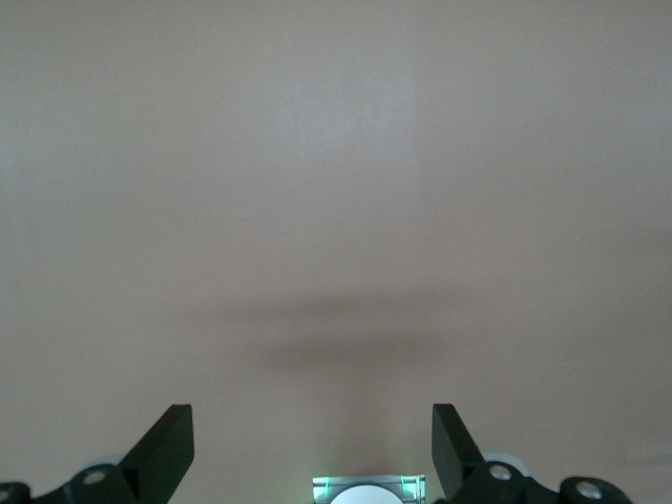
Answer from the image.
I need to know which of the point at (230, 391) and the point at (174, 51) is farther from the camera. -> The point at (230, 391)
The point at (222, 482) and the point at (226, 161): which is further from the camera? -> The point at (222, 482)
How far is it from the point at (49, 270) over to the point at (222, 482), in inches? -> 17.9 inches
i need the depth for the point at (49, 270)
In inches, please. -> 25.2 inches
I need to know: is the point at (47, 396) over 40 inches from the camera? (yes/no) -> No
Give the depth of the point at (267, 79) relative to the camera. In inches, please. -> 23.1 inches
